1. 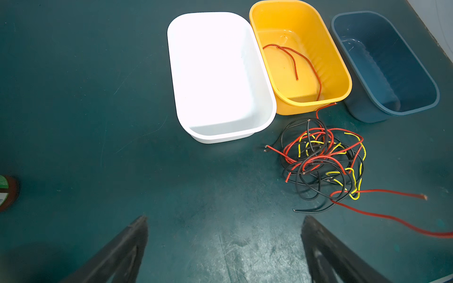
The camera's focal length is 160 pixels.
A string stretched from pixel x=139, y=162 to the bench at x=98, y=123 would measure 4.2 inches.
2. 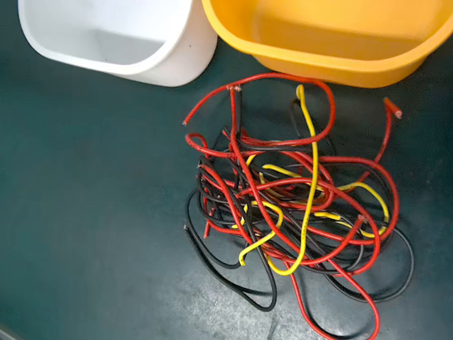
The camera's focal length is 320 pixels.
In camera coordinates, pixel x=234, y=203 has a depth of 9.0 inches.
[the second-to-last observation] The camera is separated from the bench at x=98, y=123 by 11.4 inches.
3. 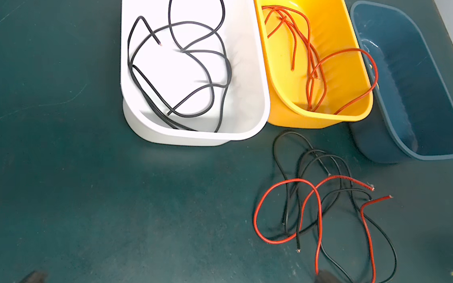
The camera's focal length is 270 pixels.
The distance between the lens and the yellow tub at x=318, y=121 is 14.0 inches.
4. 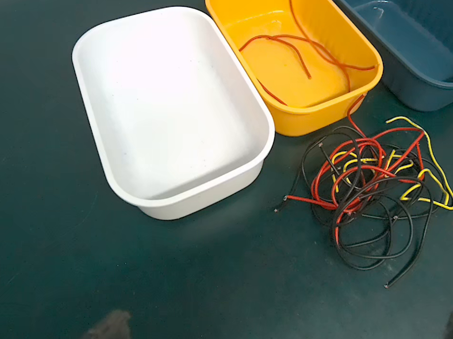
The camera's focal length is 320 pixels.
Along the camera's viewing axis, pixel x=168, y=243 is 13.5 inches out.
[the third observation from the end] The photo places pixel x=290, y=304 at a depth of 9.5 inches.
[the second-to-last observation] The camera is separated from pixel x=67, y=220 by 9.2 inches.
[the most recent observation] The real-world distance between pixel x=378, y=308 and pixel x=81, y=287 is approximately 11.0 inches.
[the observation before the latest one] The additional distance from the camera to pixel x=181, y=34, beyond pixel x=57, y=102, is 3.9 inches.
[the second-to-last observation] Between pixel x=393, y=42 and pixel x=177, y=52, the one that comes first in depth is pixel x=177, y=52.
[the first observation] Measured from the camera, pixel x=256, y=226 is 10.4 inches away.
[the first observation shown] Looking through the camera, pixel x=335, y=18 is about 13.9 inches away.
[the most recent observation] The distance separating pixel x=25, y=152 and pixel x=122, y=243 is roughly 6.3 inches.
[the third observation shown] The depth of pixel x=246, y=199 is 13.2 inches.
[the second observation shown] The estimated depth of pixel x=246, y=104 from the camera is 10.8 inches.
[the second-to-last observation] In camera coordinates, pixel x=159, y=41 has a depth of 13.3 inches.
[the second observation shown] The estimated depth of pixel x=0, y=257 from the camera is 15.1 inches.
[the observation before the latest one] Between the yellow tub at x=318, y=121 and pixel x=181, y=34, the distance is 8.1 inches.
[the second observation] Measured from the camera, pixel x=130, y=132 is 12.8 inches away.
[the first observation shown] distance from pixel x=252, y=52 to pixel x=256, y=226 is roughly 11.9 inches
